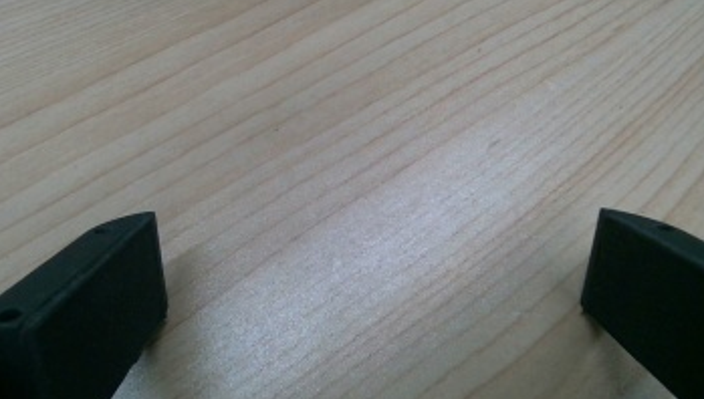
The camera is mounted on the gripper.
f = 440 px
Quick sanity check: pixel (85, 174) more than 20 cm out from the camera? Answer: no
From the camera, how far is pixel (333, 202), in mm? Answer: 127 mm or so.
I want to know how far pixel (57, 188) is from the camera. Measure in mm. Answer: Close to 123 mm.
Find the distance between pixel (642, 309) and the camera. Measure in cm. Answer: 8.4 cm or so.
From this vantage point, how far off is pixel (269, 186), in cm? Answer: Maybe 12.8 cm.
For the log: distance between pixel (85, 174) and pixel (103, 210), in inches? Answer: ~0.6 in
